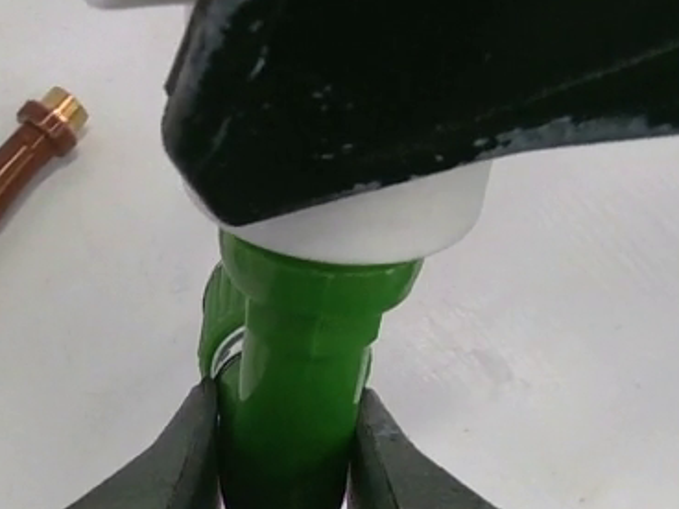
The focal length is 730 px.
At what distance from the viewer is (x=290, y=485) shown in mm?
118

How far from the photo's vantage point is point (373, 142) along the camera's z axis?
2.42 inches

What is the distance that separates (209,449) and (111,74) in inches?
10.98

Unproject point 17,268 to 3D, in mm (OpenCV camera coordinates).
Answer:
(-140, 6, 306)

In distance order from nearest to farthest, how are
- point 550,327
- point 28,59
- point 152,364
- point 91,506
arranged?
point 91,506
point 152,364
point 550,327
point 28,59

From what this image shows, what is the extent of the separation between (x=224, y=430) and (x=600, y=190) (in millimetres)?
274

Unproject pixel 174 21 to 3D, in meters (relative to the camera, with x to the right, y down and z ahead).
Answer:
(-0.081, -0.114, 0.360)

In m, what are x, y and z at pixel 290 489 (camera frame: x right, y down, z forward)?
(-0.008, 0.039, 0.118)

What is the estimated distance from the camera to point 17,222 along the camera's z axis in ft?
1.028

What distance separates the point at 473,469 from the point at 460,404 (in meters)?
0.027

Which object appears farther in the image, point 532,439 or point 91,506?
point 532,439

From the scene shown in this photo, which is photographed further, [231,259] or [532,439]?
[532,439]

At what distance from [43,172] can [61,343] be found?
8.1 centimetres

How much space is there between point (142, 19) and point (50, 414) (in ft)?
0.639

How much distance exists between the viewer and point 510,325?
0.319 metres

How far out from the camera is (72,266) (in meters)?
0.309

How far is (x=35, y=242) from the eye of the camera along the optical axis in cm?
31.1

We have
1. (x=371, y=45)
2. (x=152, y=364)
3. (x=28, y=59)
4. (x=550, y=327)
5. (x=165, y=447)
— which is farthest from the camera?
(x=28, y=59)

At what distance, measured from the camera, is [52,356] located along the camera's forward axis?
294 mm

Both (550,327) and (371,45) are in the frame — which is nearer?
(371,45)

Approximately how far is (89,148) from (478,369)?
0.200 meters

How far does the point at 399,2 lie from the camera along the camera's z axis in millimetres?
52

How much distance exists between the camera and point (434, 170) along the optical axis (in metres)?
0.065
